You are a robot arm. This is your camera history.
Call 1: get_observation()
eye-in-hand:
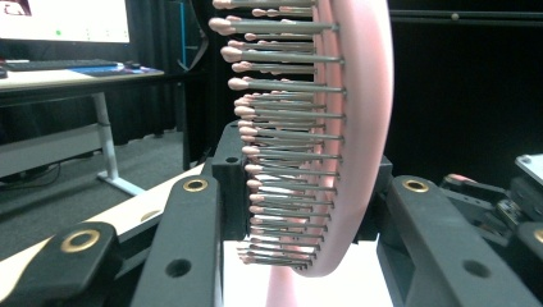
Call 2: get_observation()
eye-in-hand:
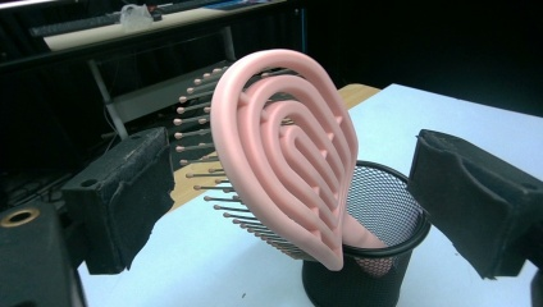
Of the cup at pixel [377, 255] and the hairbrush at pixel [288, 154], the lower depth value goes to the hairbrush.
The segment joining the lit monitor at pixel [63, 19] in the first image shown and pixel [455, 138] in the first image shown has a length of 1.79 m.
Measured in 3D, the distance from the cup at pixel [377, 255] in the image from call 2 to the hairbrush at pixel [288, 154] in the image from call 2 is 0.10 m.
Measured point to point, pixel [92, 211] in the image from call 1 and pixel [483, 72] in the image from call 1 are 1.83 m apart.
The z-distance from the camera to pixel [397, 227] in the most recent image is 0.21 m.
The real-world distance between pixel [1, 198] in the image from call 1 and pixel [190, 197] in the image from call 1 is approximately 2.08 m.
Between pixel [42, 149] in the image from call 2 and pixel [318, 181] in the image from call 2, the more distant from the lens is pixel [42, 149] in the image from call 2.
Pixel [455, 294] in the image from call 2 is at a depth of 0.23 m.
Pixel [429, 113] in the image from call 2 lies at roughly 0.47 m from the camera.
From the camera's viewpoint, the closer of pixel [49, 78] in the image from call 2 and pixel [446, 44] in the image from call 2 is pixel [446, 44] in the image from call 2.
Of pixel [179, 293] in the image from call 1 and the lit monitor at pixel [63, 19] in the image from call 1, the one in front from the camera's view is pixel [179, 293] in the image from call 1.
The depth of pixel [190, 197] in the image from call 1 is 0.07 m.
